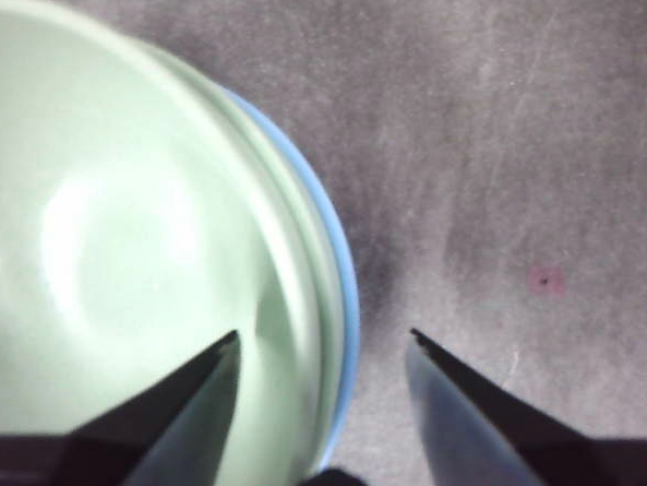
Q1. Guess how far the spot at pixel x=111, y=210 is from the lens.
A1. 171 mm

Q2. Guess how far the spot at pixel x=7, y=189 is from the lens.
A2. 166 mm

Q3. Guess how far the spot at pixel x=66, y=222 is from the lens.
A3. 173 mm

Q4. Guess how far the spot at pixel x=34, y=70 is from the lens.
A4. 138 mm

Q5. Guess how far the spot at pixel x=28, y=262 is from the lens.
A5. 173 mm

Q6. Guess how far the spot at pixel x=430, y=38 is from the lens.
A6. 163 mm

